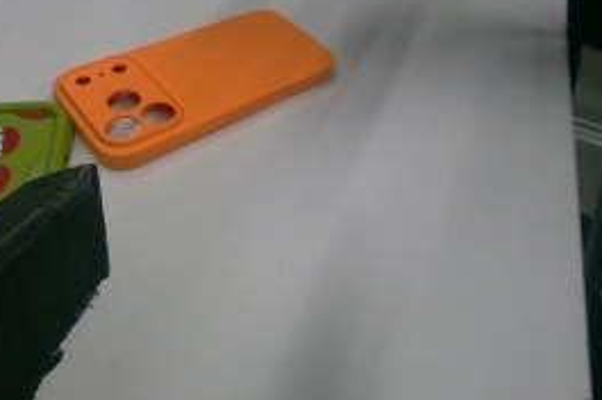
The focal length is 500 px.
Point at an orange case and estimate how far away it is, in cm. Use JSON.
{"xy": [146, 98], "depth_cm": 25.7}
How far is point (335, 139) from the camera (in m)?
0.274
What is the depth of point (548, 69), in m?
0.349
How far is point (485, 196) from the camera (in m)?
0.259
